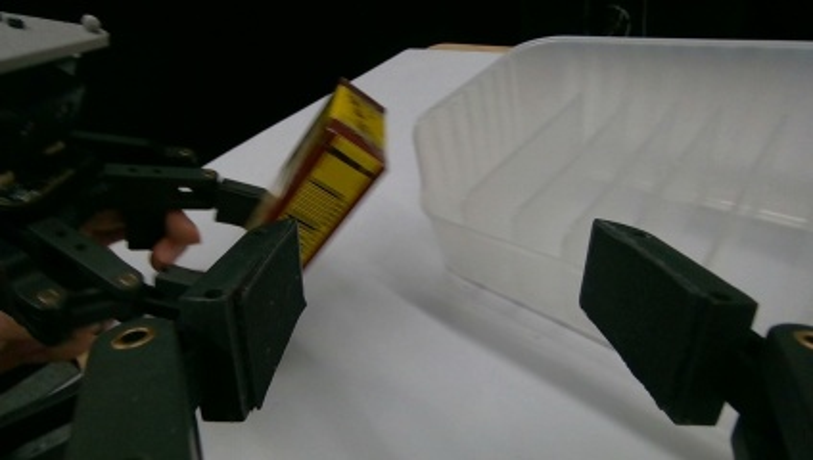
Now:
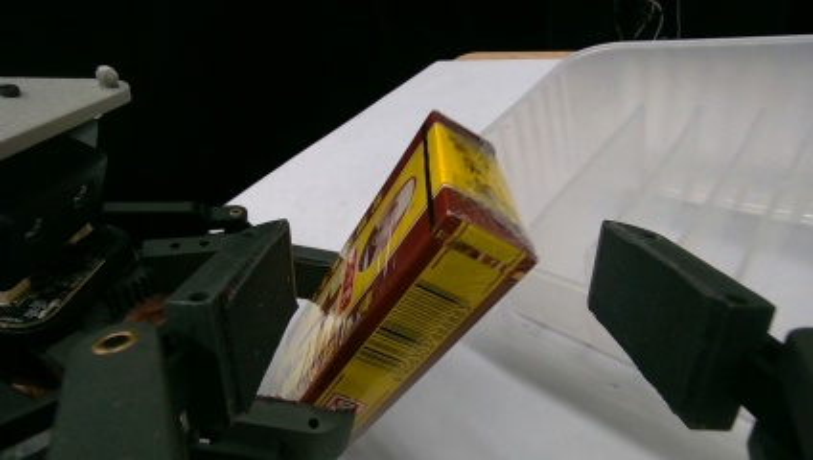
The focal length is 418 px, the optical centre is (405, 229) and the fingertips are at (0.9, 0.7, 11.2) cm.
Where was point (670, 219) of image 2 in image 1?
[593, 197]
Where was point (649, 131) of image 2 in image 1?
[586, 117]
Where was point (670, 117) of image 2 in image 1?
[603, 106]
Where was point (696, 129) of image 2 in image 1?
[626, 118]
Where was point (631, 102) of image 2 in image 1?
[572, 91]
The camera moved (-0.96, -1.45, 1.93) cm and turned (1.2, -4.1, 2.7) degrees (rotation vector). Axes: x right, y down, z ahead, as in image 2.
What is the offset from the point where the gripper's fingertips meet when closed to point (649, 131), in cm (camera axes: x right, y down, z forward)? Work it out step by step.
Match in image 1: (586, 117)
Lens distortion: small
Corrected for the turn = (586, 117) rotated by (-1.2, 4.1, -2.7) degrees = (616, 113)
Parallax in x = 616 - 649 = -33 px
Pixels from centre = 616 - 405 = 211 px
Depth = (focal length · move right - pixels from centre · move ahead) / parallax = (418 · (-0.96) - 211 · 1.93) / (-33) = (-401.28 - 407.23) / (-33) = -808.51 / (-33) = 24.5 cm
Right of the camera = (x - centre x) · depth / focal length = (649 - 405) · 24.5 / 418 = 14.3 cm
Down from the camera = (y - centre y) · depth / focal length = (131 - 229) · 24.5 / 418 = -5.7 cm
From the fingertips = (right, down, depth) - fingertips = (14.3, -5.7, 24.5) - (0.9, 0.7, 11.2) = (13.4, -6.4, 13.3) cm
Is that point where the fingertips would close? no
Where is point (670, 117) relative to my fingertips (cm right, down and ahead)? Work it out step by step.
Match in image 1: (603, 106)
Lens distortion: small
Corrected for the turn = (603, 106) rotated by (-1.2, 4.1, -2.7) degrees = (633, 101)
Parallax in x = 633 - 670 = -37 px
Pixels from centre = 633 - 405 = 228 px
Depth = (focal length · move right - pixels from centre · move ahead) / parallax = (418 · (-0.96) - 228 · 1.93) / (-37) = (-401.28 - 440.04) / (-37) = -841.32 / (-37) = 22.7 cm
Right of the camera = (x - centre x) · depth / focal length = (670 - 405) · 22.7 / 418 = 14.4 cm
Down from the camera = (y - centre y) · depth / focal length = (117 - 229) · 22.7 / 418 = -6.1 cm
From the fingertips = (right, down, depth) - fingertips = (14.4, -6.1, 22.7) - (0.9, 0.7, 11.2) = (13.5, -6.8, 11.5) cm
Is that point where the fingertips would close? no
